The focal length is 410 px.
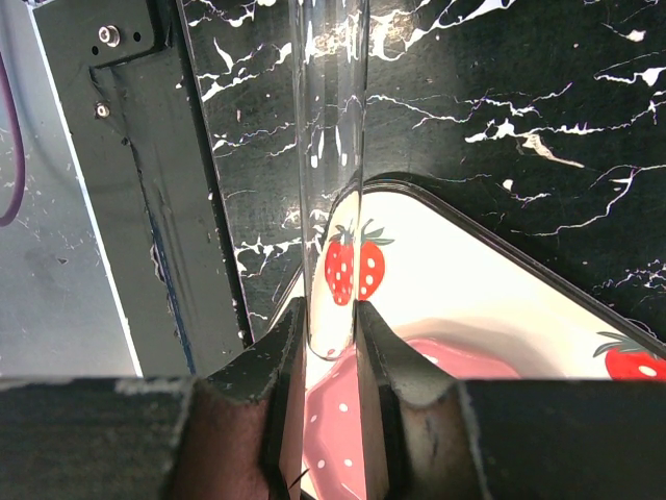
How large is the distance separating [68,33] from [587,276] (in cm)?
39.6

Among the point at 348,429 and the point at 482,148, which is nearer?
the point at 482,148

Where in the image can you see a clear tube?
[331, 156]

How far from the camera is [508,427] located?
0.031 metres

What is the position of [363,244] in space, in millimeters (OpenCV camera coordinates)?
(18, -7, 273)

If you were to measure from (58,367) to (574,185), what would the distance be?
19.61 inches

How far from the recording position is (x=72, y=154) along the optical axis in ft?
1.102

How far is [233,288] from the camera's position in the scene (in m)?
0.324

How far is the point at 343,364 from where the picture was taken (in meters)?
0.280

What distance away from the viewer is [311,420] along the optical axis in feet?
1.009

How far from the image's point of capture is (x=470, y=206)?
24.8 centimetres

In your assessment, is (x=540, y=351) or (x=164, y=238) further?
(x=164, y=238)

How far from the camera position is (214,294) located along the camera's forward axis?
1.080ft

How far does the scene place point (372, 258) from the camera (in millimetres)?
274

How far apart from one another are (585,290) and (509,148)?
0.314 ft

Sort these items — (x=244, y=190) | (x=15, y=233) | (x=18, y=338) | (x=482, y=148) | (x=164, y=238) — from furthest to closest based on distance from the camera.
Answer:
(x=18, y=338)
(x=15, y=233)
(x=164, y=238)
(x=244, y=190)
(x=482, y=148)

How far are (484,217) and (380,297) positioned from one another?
0.282 ft

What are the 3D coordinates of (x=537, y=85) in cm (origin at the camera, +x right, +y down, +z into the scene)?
(10.9, -9.1, 21.9)
